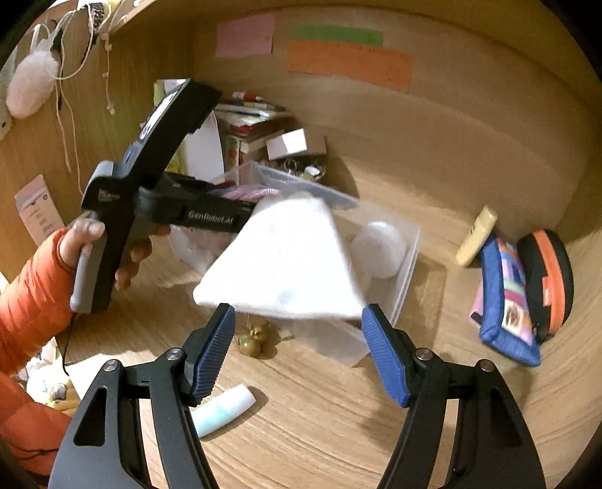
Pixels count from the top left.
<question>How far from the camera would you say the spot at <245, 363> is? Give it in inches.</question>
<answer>7.8 in</answer>
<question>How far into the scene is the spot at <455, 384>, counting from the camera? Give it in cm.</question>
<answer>5.7 cm</answer>
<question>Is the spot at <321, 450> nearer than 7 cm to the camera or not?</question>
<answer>No</answer>
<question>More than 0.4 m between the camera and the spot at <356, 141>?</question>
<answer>No</answer>
